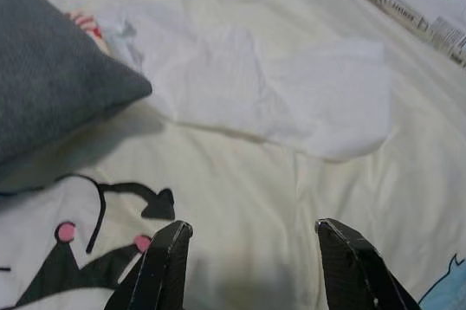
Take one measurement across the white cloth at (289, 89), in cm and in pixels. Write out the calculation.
Physical size ≈ 17.8 cm
Edge pixels: (124, 61), (388, 107)
Size in pixels = sqrt((388 - 124)^2 + (107 - 61)^2) = 268 px
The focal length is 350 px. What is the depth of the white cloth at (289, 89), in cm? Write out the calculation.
Distance = focal length * physical size / size in pixels = 350 * 17.8 / 268 = 23.2 cm
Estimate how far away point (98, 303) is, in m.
0.169
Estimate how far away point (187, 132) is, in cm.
21.6
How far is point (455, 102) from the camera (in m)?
0.237
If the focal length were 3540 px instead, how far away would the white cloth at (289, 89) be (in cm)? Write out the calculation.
Distance = focal length * physical size / size in pixels = 3540 * 17.8 / 268 = 235.1 cm
